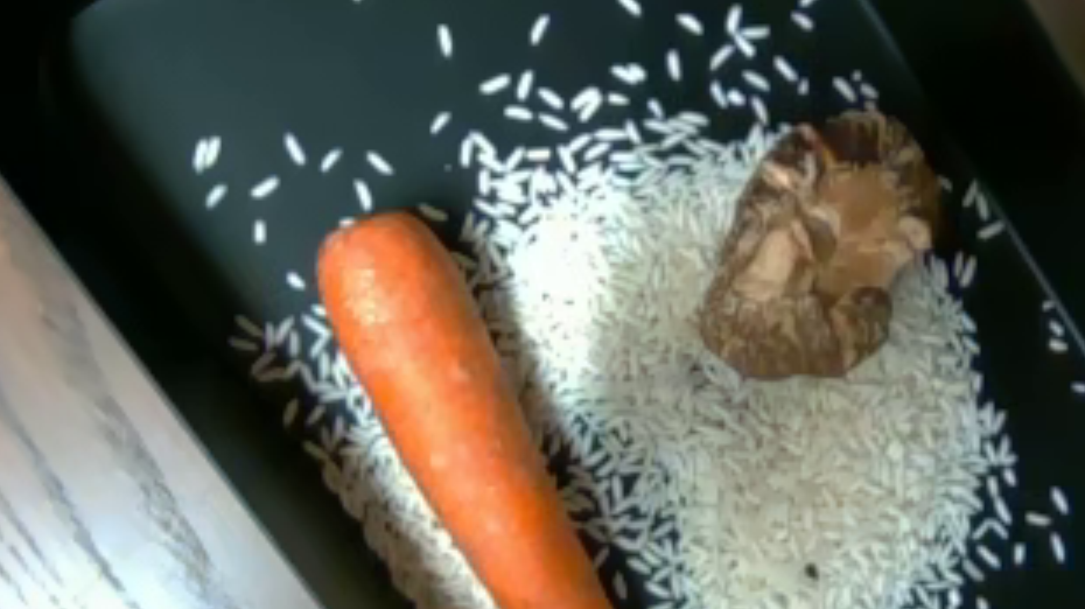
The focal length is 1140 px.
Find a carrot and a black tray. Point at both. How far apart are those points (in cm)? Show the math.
Carrot: pixel (400, 302), depth ≈ 22.5 cm
Black tray: pixel (134, 22), depth ≈ 24.5 cm
Difference across the image ≈ 8.8 cm
Depth difference = 24.5 − 22.5 = 2.0 cm
Total distance = √(difference across the image² + depth difference²) = √(8.8² + 2.0²) = 9.0 cm
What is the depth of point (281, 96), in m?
0.249
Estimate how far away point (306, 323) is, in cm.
25.2
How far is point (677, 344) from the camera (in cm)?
26.0
